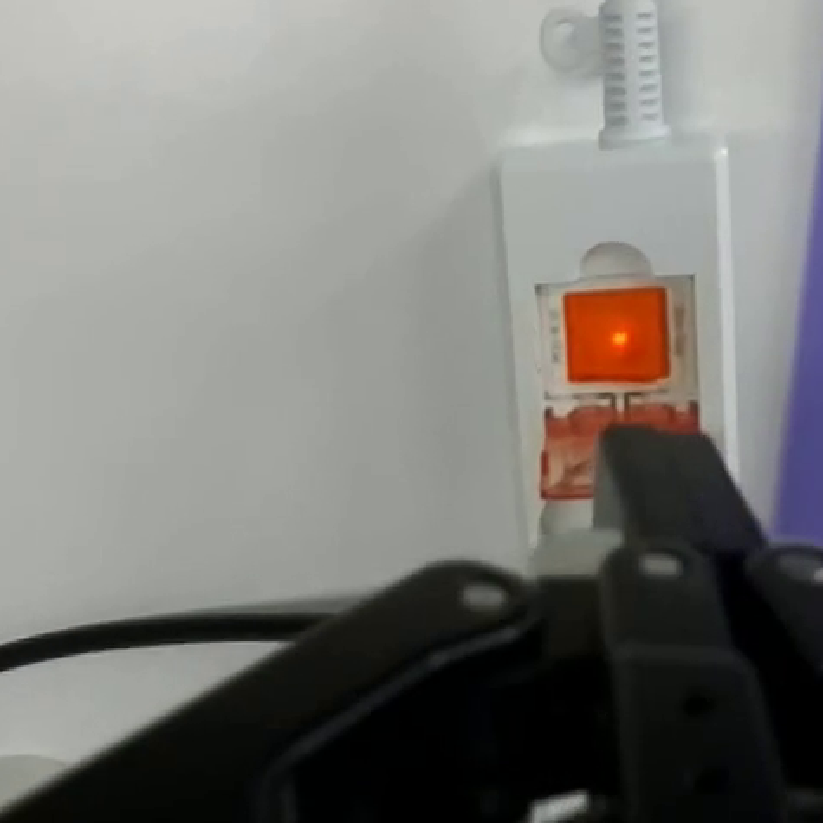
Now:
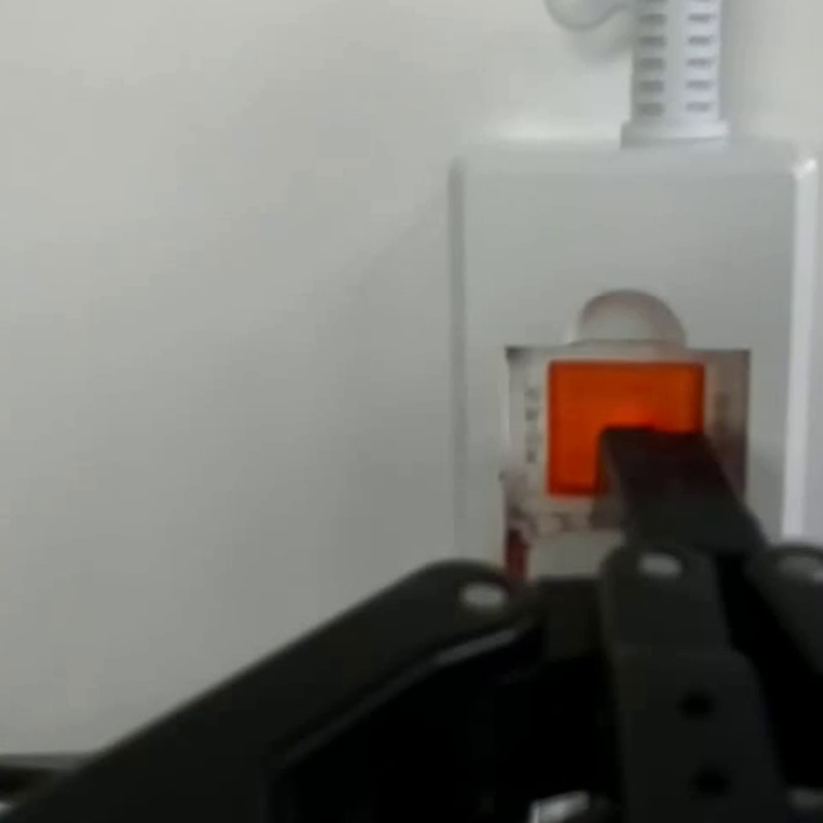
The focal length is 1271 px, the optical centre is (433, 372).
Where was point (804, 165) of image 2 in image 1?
[720, 152]
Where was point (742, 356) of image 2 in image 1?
[689, 279]
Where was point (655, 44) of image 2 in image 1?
[618, 78]
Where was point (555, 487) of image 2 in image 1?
[574, 377]
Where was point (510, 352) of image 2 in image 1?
[537, 288]
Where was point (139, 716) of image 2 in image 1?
[276, 575]
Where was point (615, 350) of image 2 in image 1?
[606, 282]
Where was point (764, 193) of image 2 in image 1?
[695, 173]
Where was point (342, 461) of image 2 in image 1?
[414, 377]
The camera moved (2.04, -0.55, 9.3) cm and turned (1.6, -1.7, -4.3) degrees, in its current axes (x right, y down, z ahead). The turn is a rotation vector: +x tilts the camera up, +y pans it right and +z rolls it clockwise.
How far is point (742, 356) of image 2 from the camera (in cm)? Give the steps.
Match in image 1: (689, 279)
Lens distortion: small
Without the rotation = (689, 279) rotated by (-1.6, 1.7, 4.3) degrees = (733, 335)
Parallax in y = 335 - 356 = -21 px
Pixels from centre = 335 - 372 = -37 px
Depth = (focal length * move down - pixels from centre * move ahead) / parallax = (1271 * (-0.55) - (-37) * 9.3) / (-21) = (-699.05 - (-344.1)) / (-21) = -354.95 / (-21) = 16.9 cm
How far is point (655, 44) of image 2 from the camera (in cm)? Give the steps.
Match in image 1: (618, 78)
Lens distortion: small
Without the rotation = (618, 78) rotated by (-1.6, 1.7, 4.3) degrees = (676, 130)
Parallax in y = 130 - 44 = 86 px
Pixels from centre = 130 - 372 = -242 px
Depth = (focal length * move down - pixels from centre * move ahead) / parallax = (1271 * (-0.55) - (-242) * 9.3) / 86 = (-699.05 - (-2250.6)) / 86 = 1551.55 / 86 = 18.0 cm
